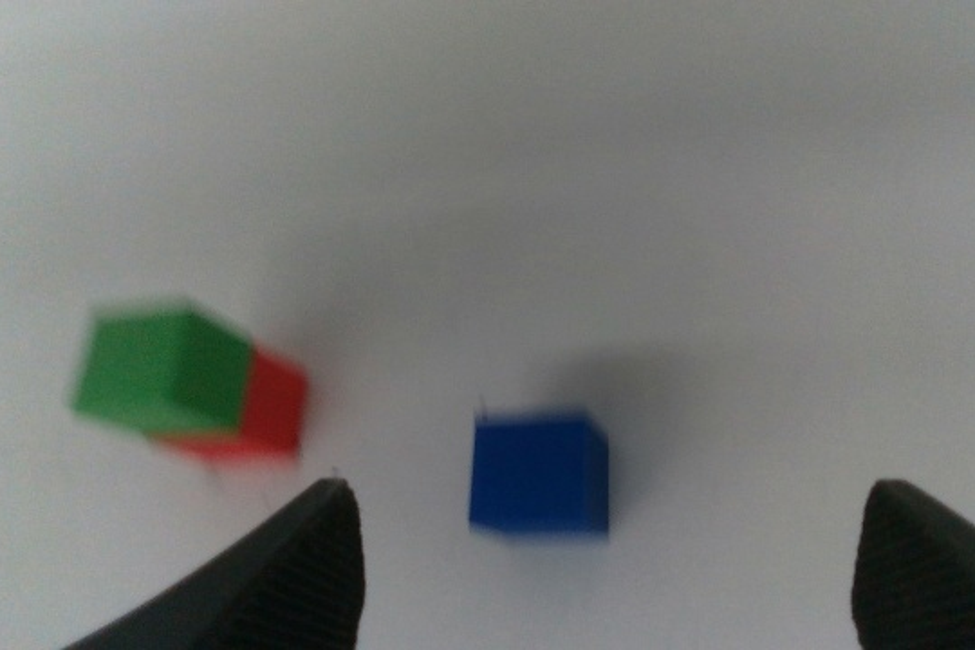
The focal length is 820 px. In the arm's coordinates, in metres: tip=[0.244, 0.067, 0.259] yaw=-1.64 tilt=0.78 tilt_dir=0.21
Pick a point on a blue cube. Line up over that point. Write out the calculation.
Blue cube: at (540, 473)
Spot straight below the gripper: (735, 623)
Offset right in the image ≈ -0.070 m
Offset up in the image ≈ 0.054 m
Image right, in the arm's axes = (cos(yaw), sin(yaw)) = (cos(-1.64), sin(-1.64)) = (-0.069, -0.998)
Image up, in the arm's axes = (-sin(yaw), cos(yaw)) = (0.998, -0.069)
Move = offset right × image right + offset up × image up = -0.070 × (-0.069, -0.998) + 0.054 × (0.998, -0.069) = (0.059, 0.066) m
New position = tip + move = (0.244, 0.067) + (0.059, 0.066) = (0.303, 0.133) m
Length of the move = √(0.059² + 0.066²) = 0.089 m
Lined up to begin with (within 0.02 m)? 0.089 ≥ 0.02, so no
